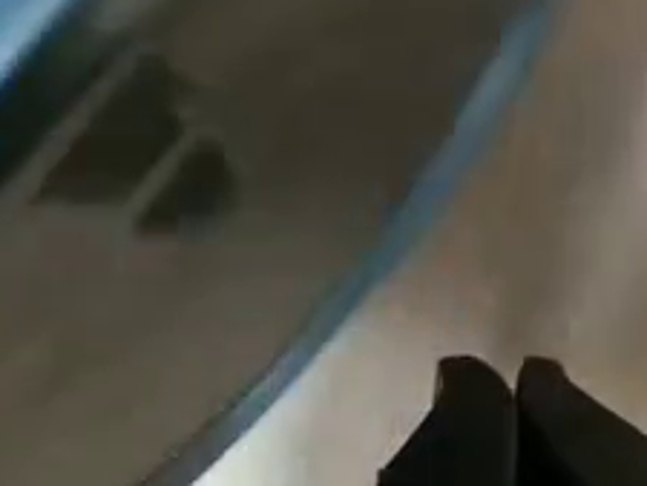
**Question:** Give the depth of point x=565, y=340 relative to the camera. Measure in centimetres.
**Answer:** 11.0 cm

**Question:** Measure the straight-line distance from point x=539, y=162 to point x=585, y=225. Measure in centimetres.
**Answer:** 0.9 cm

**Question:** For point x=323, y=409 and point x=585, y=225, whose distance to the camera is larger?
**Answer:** Point x=323, y=409

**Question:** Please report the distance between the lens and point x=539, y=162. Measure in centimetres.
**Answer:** 10.7 cm

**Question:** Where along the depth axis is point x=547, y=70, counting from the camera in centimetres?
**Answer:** 10.4 cm

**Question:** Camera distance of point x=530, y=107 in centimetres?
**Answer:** 10.6 cm

